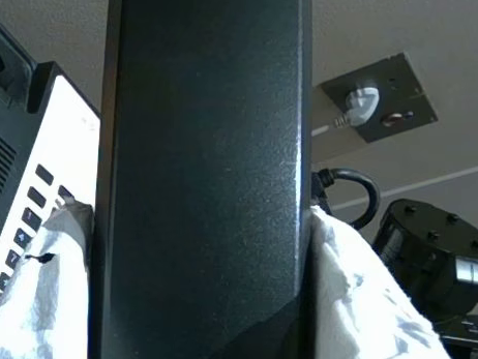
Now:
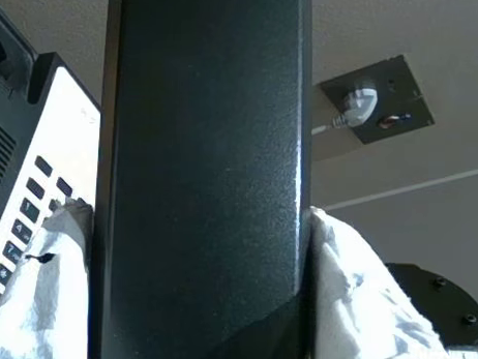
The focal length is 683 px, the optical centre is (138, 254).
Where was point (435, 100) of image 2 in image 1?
[437, 97]
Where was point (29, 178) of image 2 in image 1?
[30, 187]
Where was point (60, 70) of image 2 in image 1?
[59, 79]
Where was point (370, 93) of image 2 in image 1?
[372, 92]
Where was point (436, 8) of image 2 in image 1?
[435, 6]
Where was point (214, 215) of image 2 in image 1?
moved
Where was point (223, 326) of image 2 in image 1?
moved
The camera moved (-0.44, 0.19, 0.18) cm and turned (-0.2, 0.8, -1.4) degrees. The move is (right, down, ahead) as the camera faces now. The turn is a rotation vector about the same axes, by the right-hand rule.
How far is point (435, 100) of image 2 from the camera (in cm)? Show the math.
In image 1: (437, 97)
Lens distortion: small
Corrected for the turn = (437, 97) rotated by (0.2, -0.8, 1.4) degrees = (430, 103)
Parallax in x = 430 - 435 = -5 px, too small to triangulate
Estimated depth: about 75.1 cm
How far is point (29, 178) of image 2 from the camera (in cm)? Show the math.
In image 1: (30, 187)
Lens distortion: small
Corrected for the turn = (30, 187) rotated by (0.2, -0.8, 1.4) degrees = (22, 182)
Parallax in x = 22 - 29 = -7 px, too small to triangulate
Estimated depth: about 42.2 cm
